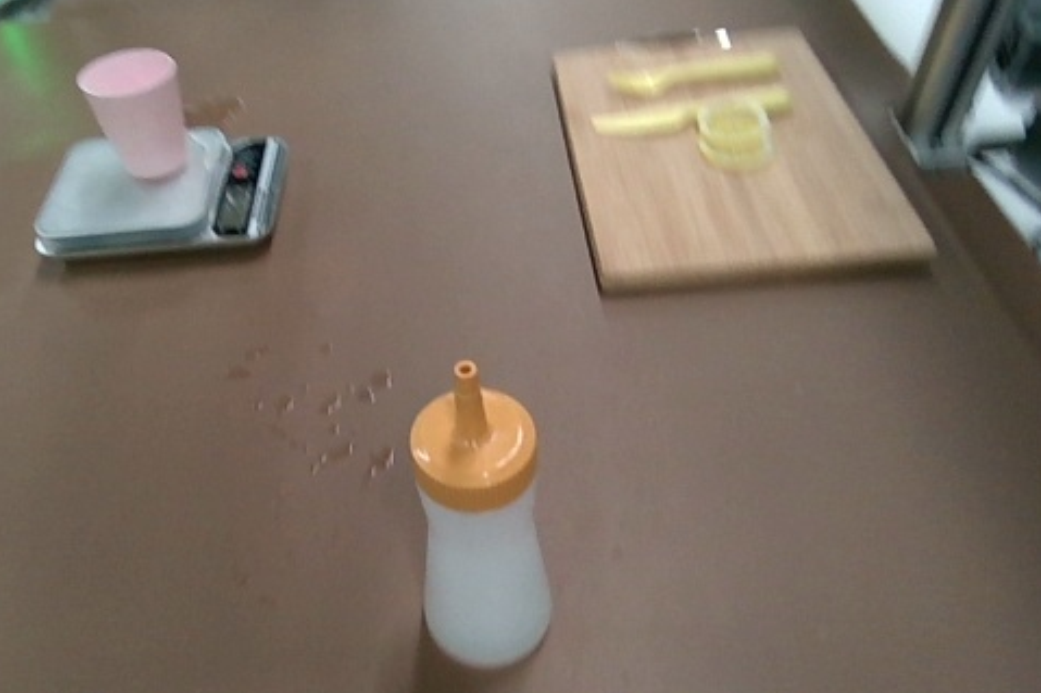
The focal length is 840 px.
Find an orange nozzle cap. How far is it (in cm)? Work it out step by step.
Location: (477, 435)
Edge pixels: (423, 408), (527, 487)
Size in the image = sqrt((527 - 423)^2 + (487 - 408)^2) = 131 px
True size ≈ 5.6 cm
Distance = focal length * true size / size in the image = 840 * 5.6 / 131 = 35.9 cm
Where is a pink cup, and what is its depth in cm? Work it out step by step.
Location: (129, 85)
Edge pixels: (123, 52), (142, 178)
Size in the image = sqrt((142 - 123)^2 + (178 - 52)^2) = 127 px
True size ≈ 10.2 cm
Distance = focal length * true size / size in the image = 840 * 10.2 / 127 = 67.5 cm
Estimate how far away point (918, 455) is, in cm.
50.9
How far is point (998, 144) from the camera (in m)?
0.695
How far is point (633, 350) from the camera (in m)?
0.587
